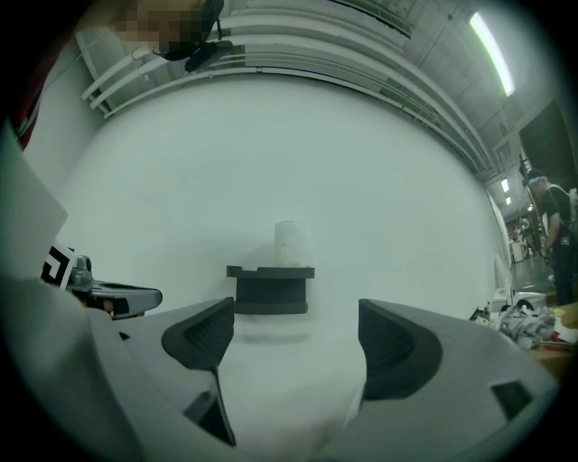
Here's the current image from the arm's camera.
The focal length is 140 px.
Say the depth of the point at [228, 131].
49.0 cm

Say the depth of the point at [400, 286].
36.9 cm

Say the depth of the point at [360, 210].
43.5 cm

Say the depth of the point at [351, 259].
37.6 cm

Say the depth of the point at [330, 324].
31.2 cm

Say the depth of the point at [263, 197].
40.1 cm

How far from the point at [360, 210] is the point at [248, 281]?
41.3 cm

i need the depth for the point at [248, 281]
31.8 cm

